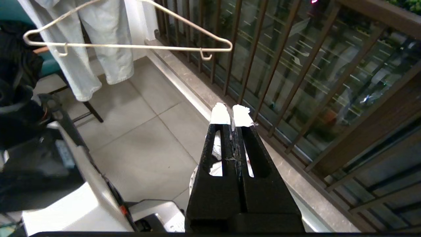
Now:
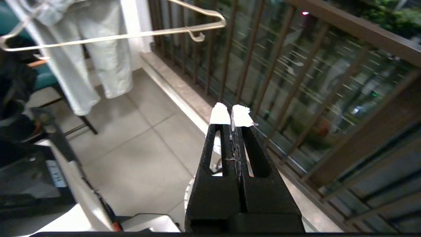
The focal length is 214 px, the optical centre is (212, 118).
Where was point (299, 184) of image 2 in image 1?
[304, 172]
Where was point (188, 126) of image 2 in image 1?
[192, 114]
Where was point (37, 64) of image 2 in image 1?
[42, 50]
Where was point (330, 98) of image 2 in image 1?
[335, 89]
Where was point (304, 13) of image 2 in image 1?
[312, 1]
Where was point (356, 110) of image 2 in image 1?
[365, 99]
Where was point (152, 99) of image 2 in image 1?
[157, 87]
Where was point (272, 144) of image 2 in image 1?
[278, 133]
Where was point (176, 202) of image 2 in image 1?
[181, 189]
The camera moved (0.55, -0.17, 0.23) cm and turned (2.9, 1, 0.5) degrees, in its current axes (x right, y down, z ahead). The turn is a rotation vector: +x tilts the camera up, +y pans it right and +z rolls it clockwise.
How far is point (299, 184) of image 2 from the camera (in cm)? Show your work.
Match in image 1: (304, 172)
Lens distortion: small
With the camera's turn undone = (304, 172) rotated by (-2.9, -1, -0.5) degrees = (301, 182)
Parallax in x = 301 - 299 = 2 px, too small to triangulate
Estimated depth ~ 109.7 cm
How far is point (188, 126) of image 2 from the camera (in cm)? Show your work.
Match in image 1: (192, 114)
Lens distortion: small
With the camera's turn undone = (192, 114) rotated by (-2.9, -1, -0.5) degrees = (188, 125)
Parallax in y = 125 - 126 = -1 px, too small to triangulate
Estimated depth ~ 167.2 cm
